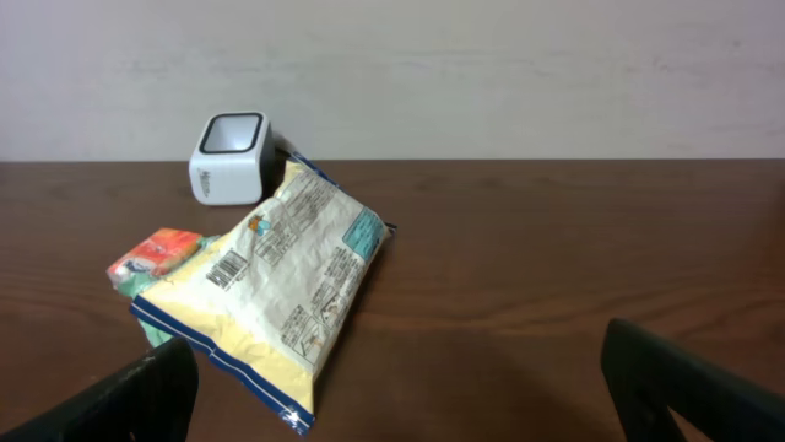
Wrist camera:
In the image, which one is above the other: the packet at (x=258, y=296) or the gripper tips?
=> the packet at (x=258, y=296)
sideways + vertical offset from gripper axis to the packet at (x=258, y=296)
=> left: 8.6cm and down: 8.2cm
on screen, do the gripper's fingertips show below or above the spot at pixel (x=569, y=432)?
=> above
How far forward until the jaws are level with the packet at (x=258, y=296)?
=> 14.3cm
